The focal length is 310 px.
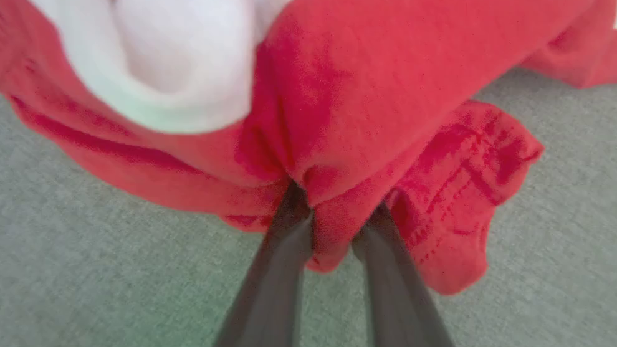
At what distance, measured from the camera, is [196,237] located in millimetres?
110

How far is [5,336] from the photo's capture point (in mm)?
108

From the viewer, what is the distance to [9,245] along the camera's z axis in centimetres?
11.2

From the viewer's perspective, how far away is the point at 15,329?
108 mm

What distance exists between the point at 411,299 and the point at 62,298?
0.116 m

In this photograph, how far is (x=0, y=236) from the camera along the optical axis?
4.41 inches

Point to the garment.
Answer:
(361, 61)

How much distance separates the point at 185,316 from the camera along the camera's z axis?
0.349ft

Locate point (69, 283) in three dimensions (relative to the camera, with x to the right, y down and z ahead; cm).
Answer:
(-8.2, 3.8, 10.9)

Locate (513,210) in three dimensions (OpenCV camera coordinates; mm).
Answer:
(76, 14, 110)

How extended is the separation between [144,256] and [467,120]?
0.123 m

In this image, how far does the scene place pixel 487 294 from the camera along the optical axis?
0.346 feet

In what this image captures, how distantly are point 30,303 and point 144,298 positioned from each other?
4.1cm

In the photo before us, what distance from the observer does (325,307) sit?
10.6 centimetres

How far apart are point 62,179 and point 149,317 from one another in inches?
2.35
